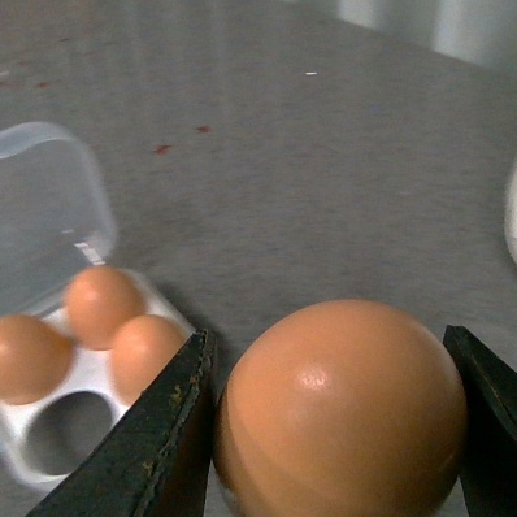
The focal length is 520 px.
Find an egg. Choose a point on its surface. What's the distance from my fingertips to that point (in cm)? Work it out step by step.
Where the fingertips would meet: at (317, 346), depth ≈ 10.0 cm
Egg: at (340, 430), depth ≈ 7.2 cm
Ahead = object depth − fingertip depth = 7.2 − 10.0 = -2.8 cm
Right of the fingertips ≈ 0.1 cm
Down from the fingertips ≈ 0.6 cm
Total distance = √(ahead² + right² + down²) = √((-2.8)² + 0.1² + 0.6²) = 2.9 cm
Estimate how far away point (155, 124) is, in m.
0.510
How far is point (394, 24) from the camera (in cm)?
64.1
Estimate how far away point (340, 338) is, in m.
0.080
